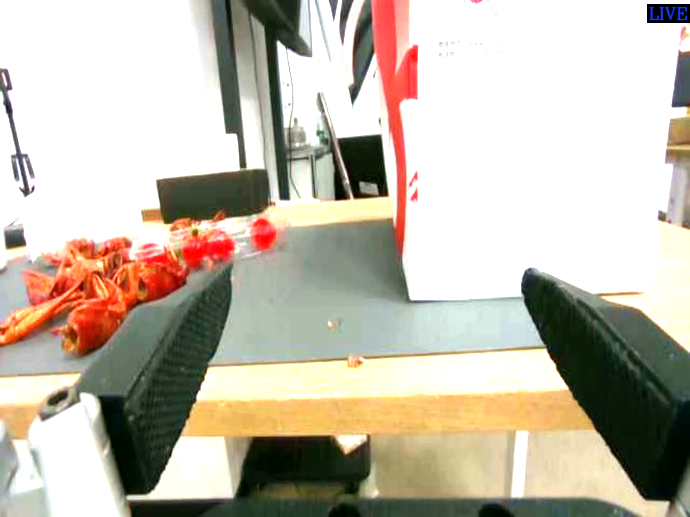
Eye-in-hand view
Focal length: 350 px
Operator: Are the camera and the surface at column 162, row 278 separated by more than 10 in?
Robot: yes
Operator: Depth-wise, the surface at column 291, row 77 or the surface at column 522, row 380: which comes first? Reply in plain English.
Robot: The surface at column 522, row 380 sits closer.
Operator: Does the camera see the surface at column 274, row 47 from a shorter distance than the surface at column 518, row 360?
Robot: no
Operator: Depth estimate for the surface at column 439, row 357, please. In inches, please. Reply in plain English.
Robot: About 9.4 in from the camera.
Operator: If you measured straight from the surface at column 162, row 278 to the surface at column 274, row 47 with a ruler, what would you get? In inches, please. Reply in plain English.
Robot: The distance is about 46.5 in.
